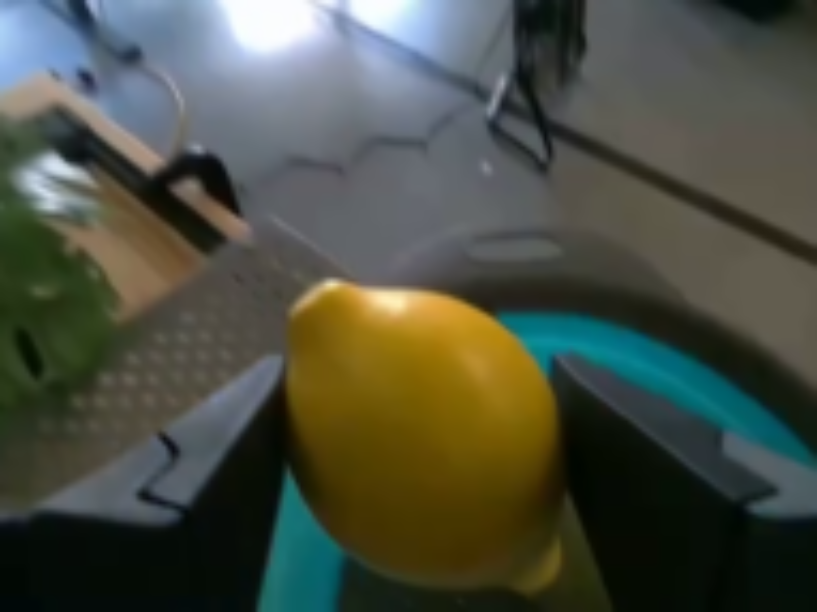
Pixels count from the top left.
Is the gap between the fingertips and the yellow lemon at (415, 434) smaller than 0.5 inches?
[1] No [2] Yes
[1]
